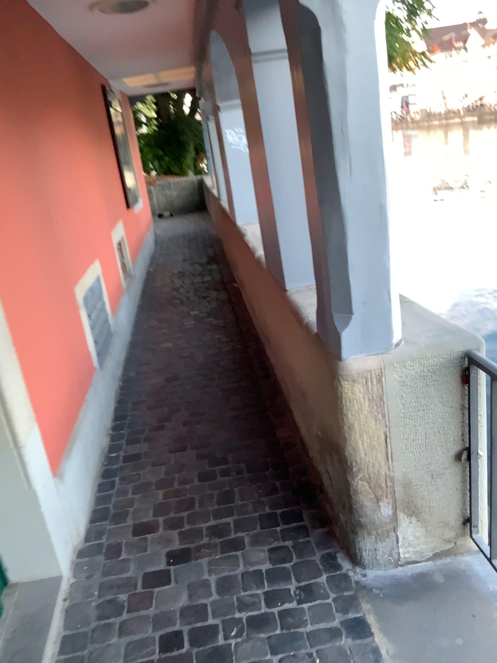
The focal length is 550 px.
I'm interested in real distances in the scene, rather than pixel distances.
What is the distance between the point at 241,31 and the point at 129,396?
6.69 feet

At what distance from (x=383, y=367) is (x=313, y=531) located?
30.6 inches

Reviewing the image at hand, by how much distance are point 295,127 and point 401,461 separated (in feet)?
3.45

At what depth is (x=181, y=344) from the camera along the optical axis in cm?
401

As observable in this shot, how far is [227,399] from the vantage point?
10.2 feet

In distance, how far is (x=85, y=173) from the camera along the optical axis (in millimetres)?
3979

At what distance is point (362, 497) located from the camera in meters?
1.74

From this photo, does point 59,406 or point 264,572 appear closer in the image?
point 264,572

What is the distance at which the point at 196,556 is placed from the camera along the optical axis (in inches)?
77.3

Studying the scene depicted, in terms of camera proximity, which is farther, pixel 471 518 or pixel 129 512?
pixel 129 512

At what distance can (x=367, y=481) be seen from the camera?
1722mm

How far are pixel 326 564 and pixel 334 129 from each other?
1.38 m

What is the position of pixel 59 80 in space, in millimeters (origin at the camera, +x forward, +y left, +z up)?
(3502, 1191, 1547)

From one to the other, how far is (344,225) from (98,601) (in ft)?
4.76

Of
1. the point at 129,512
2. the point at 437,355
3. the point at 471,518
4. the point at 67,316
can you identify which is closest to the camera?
the point at 437,355

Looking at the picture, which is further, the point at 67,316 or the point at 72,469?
the point at 67,316

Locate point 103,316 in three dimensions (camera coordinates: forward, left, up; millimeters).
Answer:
(3854, 1004, 58)

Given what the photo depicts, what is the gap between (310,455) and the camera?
6.61 feet

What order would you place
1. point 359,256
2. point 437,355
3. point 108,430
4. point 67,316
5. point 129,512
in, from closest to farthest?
point 359,256, point 437,355, point 129,512, point 67,316, point 108,430

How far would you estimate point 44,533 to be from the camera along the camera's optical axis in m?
1.87

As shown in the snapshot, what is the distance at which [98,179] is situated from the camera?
4617 mm

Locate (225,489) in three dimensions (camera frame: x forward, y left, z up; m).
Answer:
(2.32, 0.09, -0.70)

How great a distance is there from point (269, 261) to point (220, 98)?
216 centimetres
